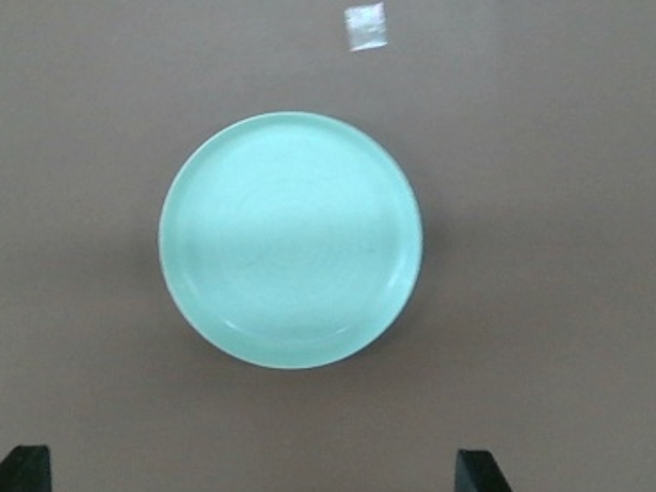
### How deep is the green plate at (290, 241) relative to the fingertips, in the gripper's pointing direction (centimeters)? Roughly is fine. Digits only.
34

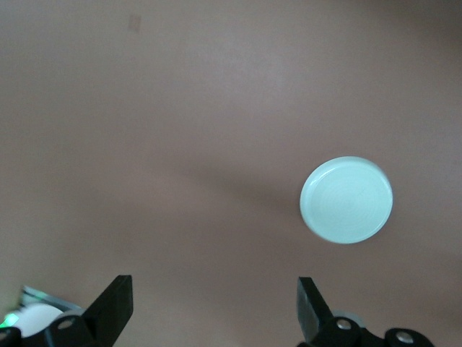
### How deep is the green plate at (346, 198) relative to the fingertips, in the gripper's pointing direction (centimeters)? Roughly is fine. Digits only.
38

